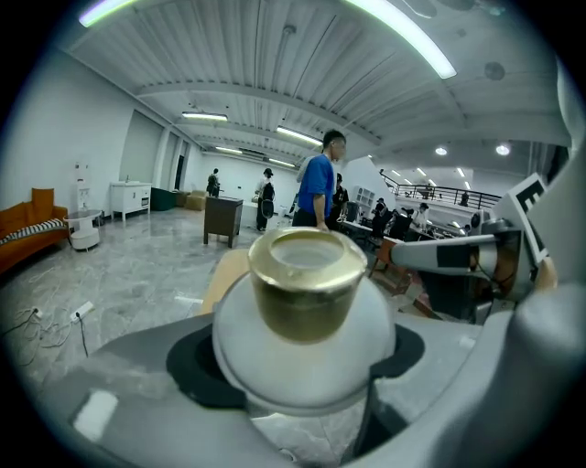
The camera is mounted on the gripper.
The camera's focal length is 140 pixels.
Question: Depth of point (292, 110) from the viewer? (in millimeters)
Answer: ~2233 millimeters

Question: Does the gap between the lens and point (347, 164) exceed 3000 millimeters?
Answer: yes

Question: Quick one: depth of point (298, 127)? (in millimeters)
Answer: ~2880 millimeters

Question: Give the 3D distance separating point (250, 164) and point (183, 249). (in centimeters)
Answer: ~468.7 centimeters

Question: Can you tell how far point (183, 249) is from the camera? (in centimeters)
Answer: ~161.8 centimeters

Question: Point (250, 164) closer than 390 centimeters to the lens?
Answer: no

